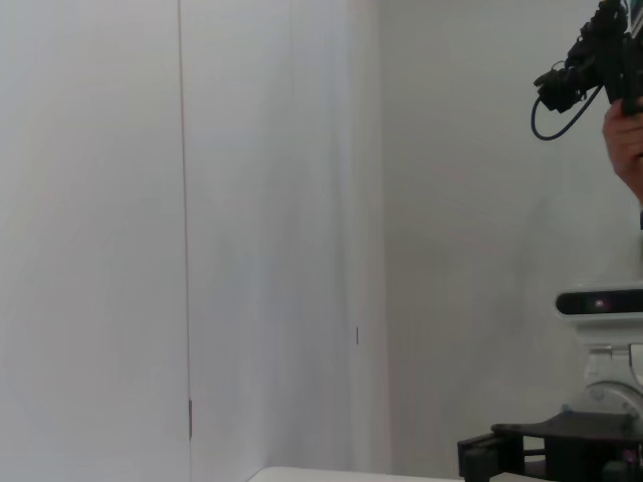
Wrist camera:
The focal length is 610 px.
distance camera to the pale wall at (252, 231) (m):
0.86
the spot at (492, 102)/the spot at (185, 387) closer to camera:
spot at (185, 387)
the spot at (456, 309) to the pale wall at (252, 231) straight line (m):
0.91
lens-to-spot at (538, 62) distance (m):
1.59
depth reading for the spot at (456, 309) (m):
1.62
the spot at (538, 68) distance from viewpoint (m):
1.59
